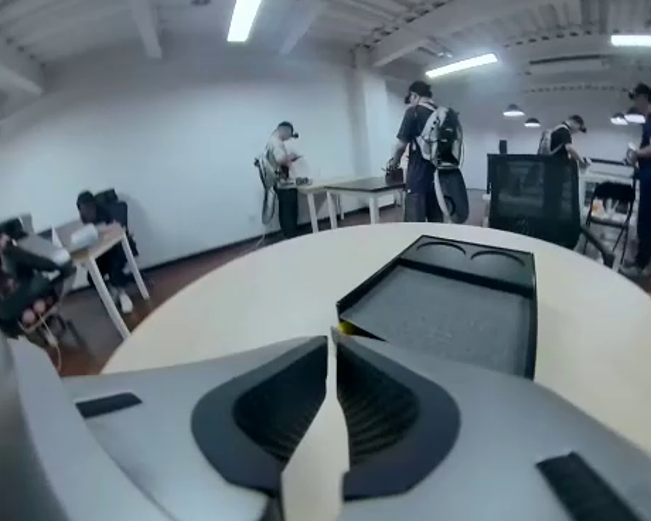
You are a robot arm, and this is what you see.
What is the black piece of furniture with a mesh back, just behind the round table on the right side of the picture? An office chair
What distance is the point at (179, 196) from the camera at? Approximately 2.2 m.
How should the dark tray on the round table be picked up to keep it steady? Grip its rim and keep it level
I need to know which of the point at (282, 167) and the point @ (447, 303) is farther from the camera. The point at (282, 167).
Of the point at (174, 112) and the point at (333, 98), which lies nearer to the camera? The point at (174, 112).
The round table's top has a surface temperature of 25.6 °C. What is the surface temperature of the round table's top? The round table's top has a surface temperature of 25.6 °C.
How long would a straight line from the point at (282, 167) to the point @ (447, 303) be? Approximately 2.4 m.
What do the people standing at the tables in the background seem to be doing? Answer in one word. Working
